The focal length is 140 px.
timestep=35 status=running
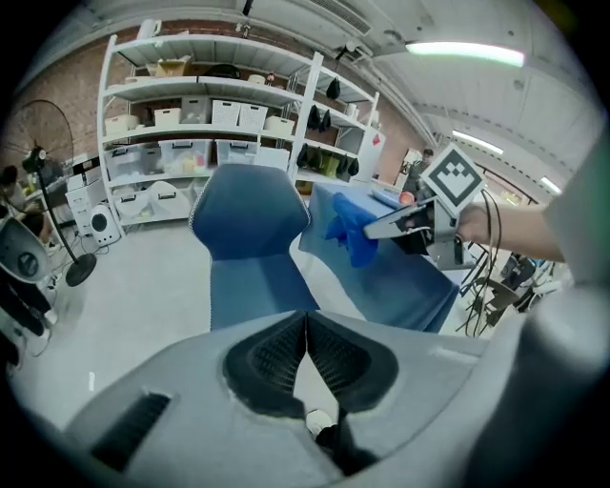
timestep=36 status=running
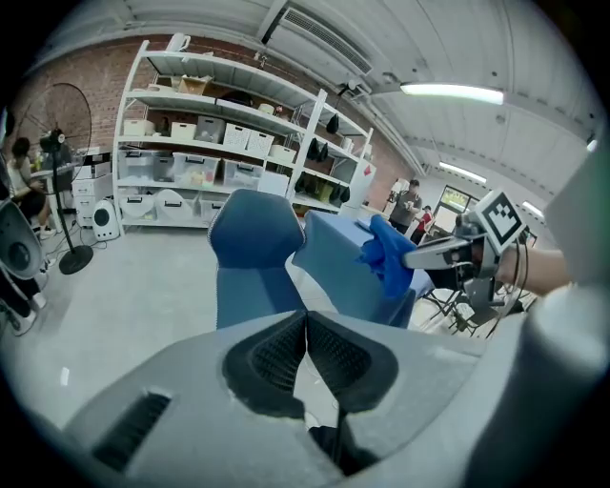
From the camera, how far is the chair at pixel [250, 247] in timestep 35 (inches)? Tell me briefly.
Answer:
Somewhere near 24.6 inches.
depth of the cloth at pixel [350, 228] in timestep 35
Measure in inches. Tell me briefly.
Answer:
The camera is 9.9 inches from the cloth at pixel [350, 228] in timestep 35.
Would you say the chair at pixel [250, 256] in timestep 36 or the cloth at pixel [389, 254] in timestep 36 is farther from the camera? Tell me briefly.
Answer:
Probably the chair.
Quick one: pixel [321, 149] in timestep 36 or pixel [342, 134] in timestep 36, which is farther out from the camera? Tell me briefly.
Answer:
Probably pixel [342, 134] in timestep 36.
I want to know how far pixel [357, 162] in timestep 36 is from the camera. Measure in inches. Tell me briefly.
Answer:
It's roughly 89.3 inches from the lens.
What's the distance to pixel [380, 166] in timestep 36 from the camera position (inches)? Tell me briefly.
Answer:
151.1 inches from the camera.
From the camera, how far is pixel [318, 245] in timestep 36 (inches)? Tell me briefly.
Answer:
Roughly 28.8 inches.
